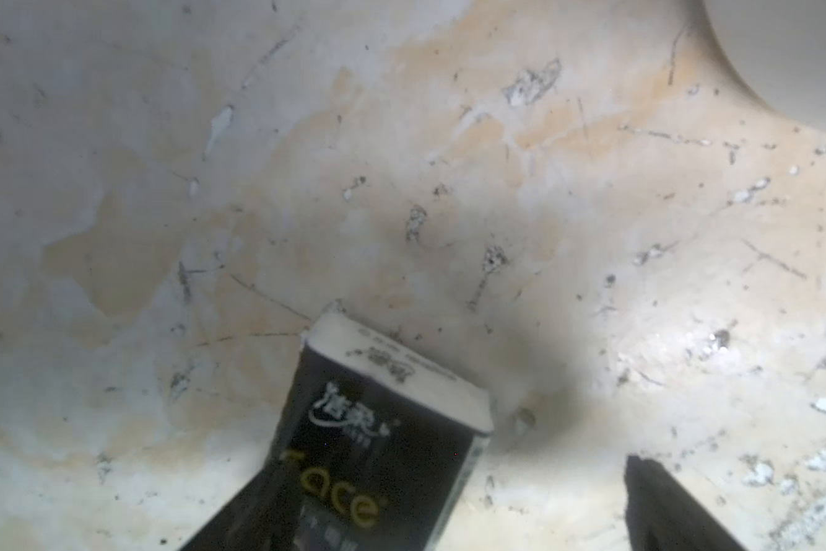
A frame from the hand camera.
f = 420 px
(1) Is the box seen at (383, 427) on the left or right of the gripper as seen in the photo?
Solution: left
